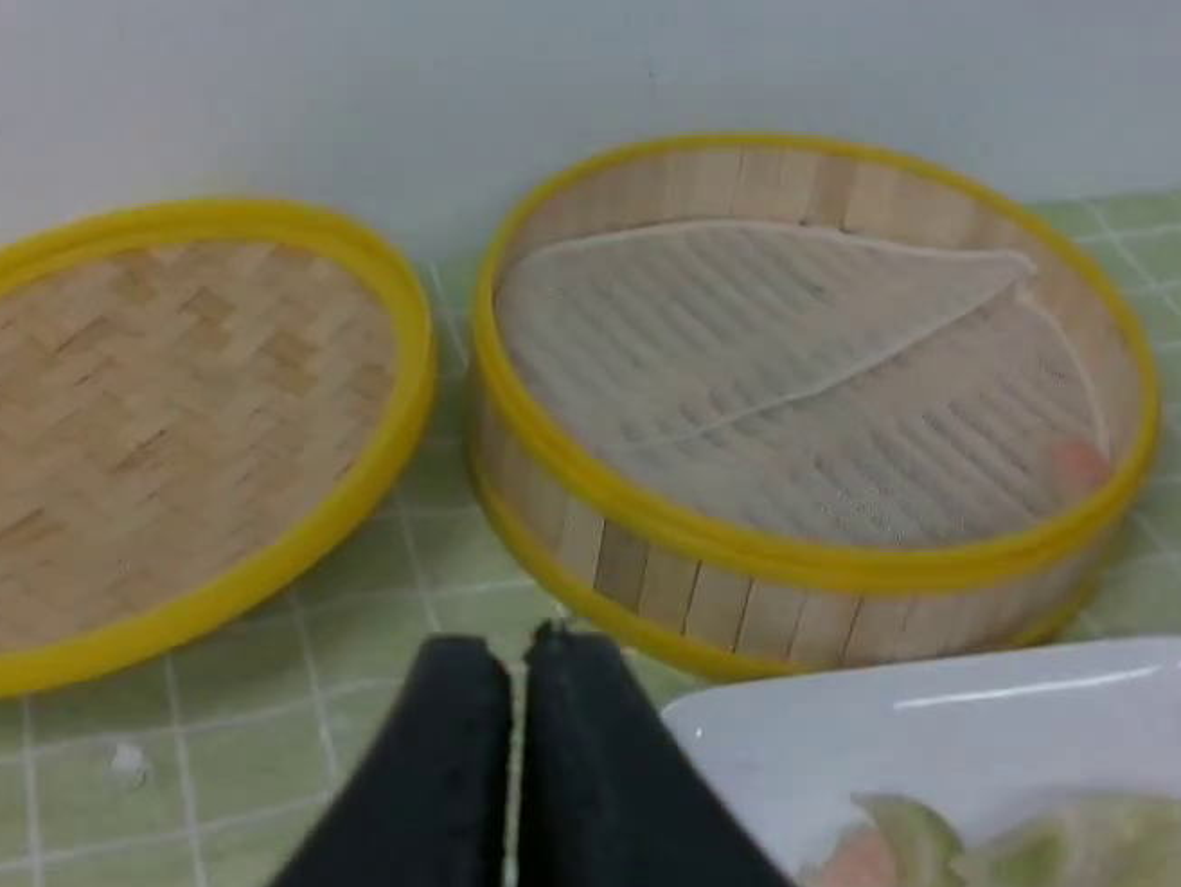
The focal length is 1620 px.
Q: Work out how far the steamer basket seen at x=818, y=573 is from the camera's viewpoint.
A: Around 52.2 cm.
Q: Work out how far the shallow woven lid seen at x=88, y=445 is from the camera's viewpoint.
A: Around 61.4 cm.
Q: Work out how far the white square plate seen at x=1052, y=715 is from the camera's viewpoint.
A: Around 54.8 cm.
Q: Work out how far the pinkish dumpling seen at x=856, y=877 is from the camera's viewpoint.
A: Around 50.1 cm.
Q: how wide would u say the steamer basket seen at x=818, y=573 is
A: Around 24.8 cm.
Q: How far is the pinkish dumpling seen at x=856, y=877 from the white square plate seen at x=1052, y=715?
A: Around 9.8 cm.
